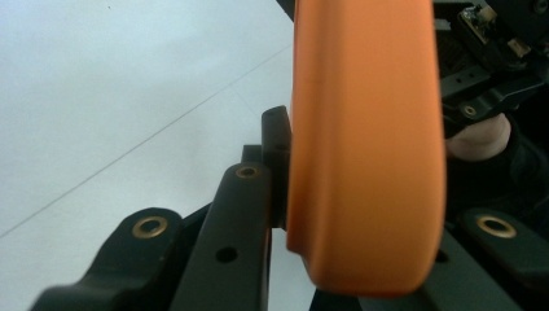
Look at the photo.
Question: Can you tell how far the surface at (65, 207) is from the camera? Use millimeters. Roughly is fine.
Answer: Approximately 164mm

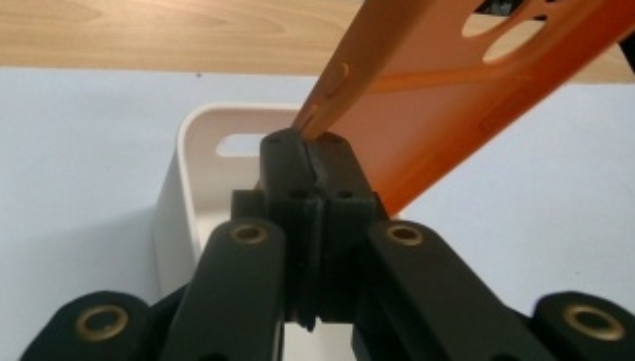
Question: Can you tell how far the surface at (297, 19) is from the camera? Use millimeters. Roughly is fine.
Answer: Approximately 378mm

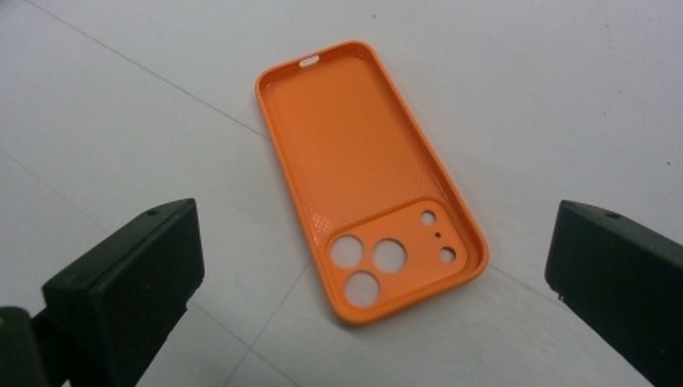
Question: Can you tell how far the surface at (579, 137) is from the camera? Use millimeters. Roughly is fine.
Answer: Approximately 190mm

